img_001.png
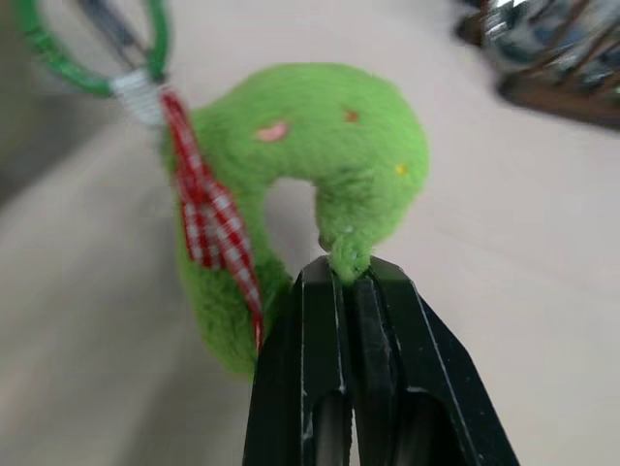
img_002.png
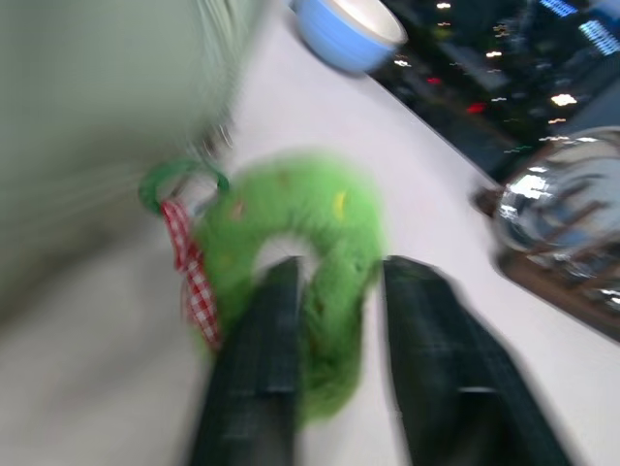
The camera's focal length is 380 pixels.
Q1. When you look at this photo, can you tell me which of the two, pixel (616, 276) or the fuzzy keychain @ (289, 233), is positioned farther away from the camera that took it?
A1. Pixel (616, 276).

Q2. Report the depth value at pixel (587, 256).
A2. About 13.9 inches.

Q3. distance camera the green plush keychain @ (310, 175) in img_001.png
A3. About 3.3 inches.

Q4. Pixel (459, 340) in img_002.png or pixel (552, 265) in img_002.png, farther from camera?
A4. Pixel (552, 265) in img_002.png.

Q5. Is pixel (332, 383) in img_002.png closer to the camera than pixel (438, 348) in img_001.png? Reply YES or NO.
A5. NO.

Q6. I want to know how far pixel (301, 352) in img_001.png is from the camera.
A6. About 2.4 inches.

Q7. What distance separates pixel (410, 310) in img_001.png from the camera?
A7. About 2.7 inches.

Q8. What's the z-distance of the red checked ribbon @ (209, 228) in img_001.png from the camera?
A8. About 3.2 inches.

